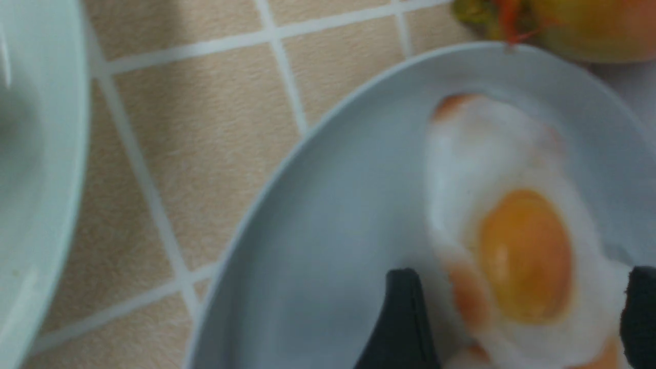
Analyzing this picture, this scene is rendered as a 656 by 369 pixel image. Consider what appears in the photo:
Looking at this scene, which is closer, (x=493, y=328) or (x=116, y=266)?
(x=116, y=266)

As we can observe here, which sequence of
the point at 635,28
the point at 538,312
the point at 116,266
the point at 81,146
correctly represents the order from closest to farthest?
the point at 81,146 → the point at 116,266 → the point at 635,28 → the point at 538,312

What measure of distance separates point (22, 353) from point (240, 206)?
0.178 feet

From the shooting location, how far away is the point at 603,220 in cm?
16.9

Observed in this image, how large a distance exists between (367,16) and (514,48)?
4.3 centimetres

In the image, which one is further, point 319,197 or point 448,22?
point 448,22

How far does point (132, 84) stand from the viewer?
0.104 m

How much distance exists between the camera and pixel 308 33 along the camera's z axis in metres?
0.127

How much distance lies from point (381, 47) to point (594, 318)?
112 mm

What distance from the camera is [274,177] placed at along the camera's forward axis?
0.112 metres

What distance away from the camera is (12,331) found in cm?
7.5

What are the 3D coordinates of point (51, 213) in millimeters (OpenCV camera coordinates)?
(-49, 4, 80)

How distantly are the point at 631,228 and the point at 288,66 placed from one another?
0.452 feet

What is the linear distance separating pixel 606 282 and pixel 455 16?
0.104 meters

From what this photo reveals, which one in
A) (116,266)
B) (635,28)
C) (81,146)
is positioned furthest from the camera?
(635,28)

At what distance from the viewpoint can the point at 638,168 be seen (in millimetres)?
166

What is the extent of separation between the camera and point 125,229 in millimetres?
103

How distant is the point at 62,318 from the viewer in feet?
0.317

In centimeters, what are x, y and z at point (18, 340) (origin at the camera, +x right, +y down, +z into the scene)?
(-5.1, 2.4, 7.5)

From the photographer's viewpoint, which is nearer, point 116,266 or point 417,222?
point 116,266

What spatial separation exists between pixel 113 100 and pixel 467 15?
4.17 inches

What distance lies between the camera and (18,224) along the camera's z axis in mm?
82

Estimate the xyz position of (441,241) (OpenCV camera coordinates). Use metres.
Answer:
(0.030, 0.014, 0.137)
